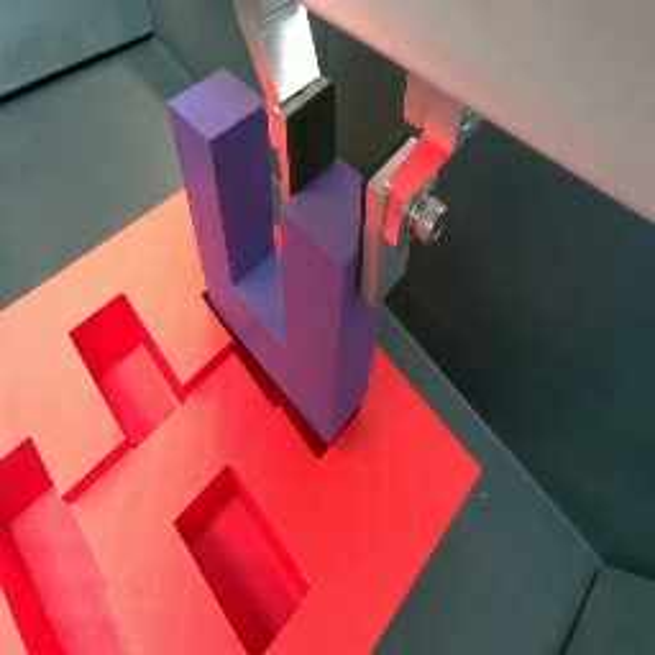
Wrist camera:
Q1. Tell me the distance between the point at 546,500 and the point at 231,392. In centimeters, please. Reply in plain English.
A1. The distance of the point at 546,500 from the point at 231,392 is about 21.7 cm.

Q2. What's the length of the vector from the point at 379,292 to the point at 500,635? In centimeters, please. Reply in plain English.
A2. The point at 500,635 lies at a distance from the point at 379,292 of about 19.1 cm.

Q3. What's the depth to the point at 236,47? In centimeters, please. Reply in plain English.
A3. The camera depth at the point at 236,47 is 34.1 cm.

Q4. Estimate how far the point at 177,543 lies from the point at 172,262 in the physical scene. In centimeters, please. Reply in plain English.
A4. The point at 172,262 and the point at 177,543 are 12.5 cm apart.

